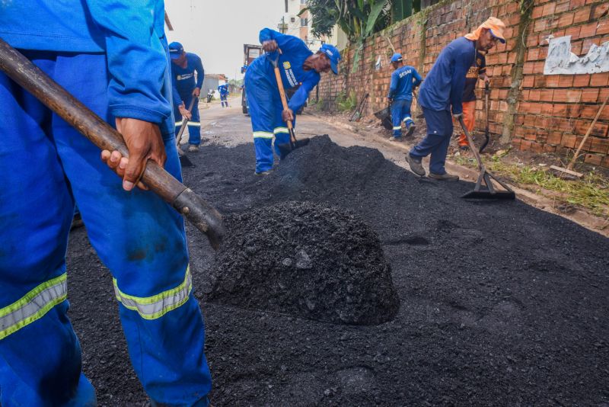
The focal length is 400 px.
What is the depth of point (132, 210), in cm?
124.8
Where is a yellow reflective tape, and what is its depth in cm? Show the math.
Position in the image: (157, 300)
Opposite edges: (122, 305), (189, 293)
Apparent span = sqrt((189 - 122)^2 + (305 - 293)^2) = 68 px
Actual span ≈ 21.9 cm
Distance = focal length * actual span / apparent span = 400 * 21.9 / 68 = 128.8 cm
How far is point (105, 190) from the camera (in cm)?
123.3
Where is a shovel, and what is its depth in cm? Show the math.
Position in the image: (284, 102)
Opposite edges: (277, 49), (291, 151)
Apparent span = sqrt((291 - 277)^2 + (151 - 49)^2) = 103 px
Actual span ≈ 97.9 cm
Distance = focal length * actual span / apparent span = 400 * 97.9 / 103 = 380.2 cm
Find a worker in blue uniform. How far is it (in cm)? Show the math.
Position in the image: (448, 96)
Opposite edges: (419, 175), (491, 17)
Apparent span = sqrt((491 - 419)^2 + (175 - 17)^2) = 174 px
Actual span ≈ 149.6 cm
Distance = focal length * actual span / apparent span = 400 * 149.6 / 174 = 343.9 cm
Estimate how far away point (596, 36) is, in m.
3.297
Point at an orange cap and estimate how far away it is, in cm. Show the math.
Position in the image: (492, 27)
Opposite edges: (465, 35), (505, 27)
Apparent span = sqrt((505 - 465)^2 + (35 - 27)^2) = 41 px
Actual span ≈ 33.3 cm
Distance = focal length * actual span / apparent span = 400 * 33.3 / 41 = 324.9 cm
